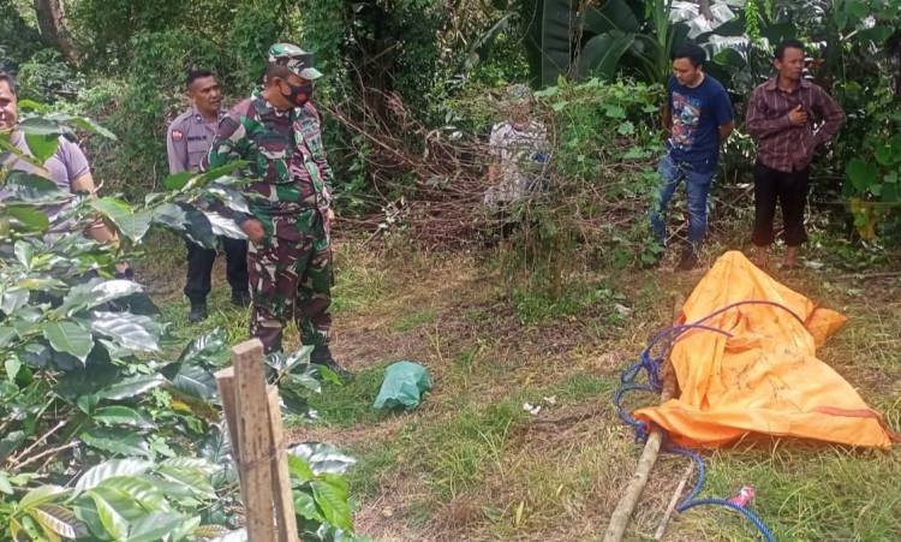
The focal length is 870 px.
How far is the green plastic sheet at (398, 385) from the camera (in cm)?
419.1
